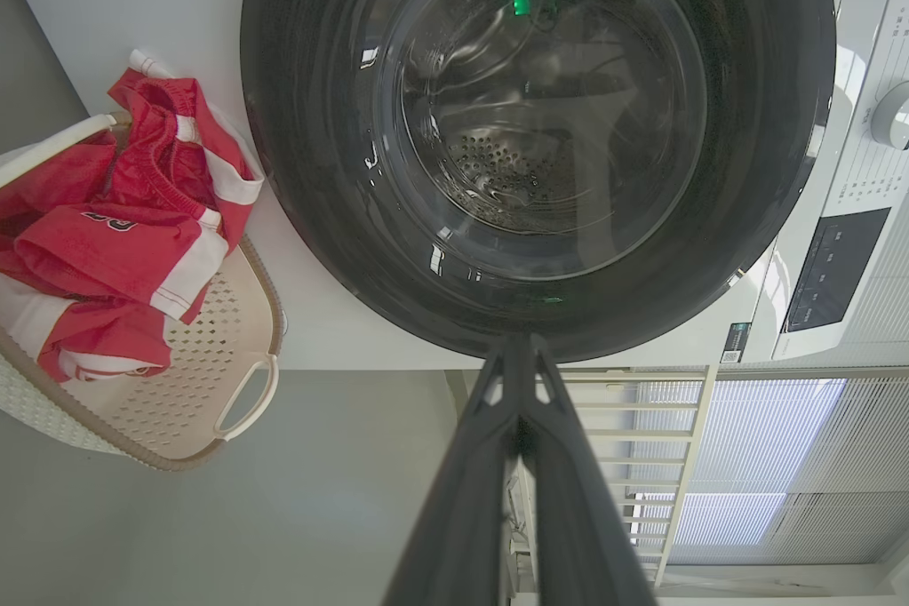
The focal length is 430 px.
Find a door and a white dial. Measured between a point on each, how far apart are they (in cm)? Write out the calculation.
Door: pixel (322, 187), depth ≈ 38.5 cm
White dial: pixel (901, 114), depth ≈ 35.3 cm
Gap across the image ≈ 50.6 cm
Depth gap = 38.5 - 35.3 = 3.2 cm
Straight-line distance = sqrt(gap across the image^2 + depth gap^2) = sqrt(50.6^2 + 3.2^2) = 50.7 cm
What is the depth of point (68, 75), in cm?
38.7
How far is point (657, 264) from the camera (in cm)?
41.8
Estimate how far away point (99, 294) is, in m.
0.319
